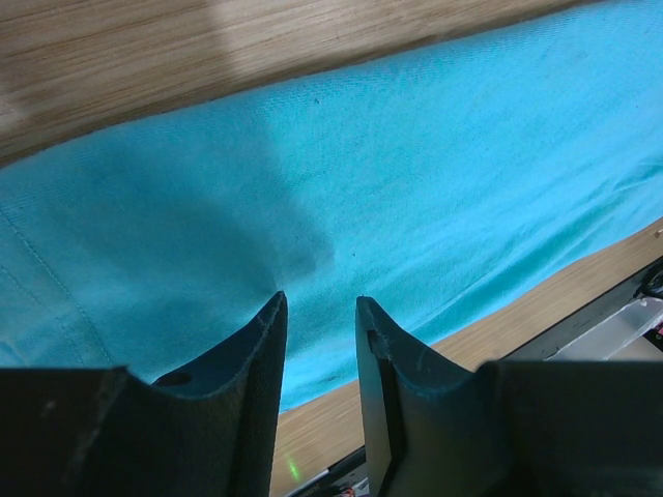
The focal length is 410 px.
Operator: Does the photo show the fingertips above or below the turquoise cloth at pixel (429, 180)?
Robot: below
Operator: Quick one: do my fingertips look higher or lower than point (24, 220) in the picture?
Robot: lower
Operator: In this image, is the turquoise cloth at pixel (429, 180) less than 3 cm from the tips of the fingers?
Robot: no
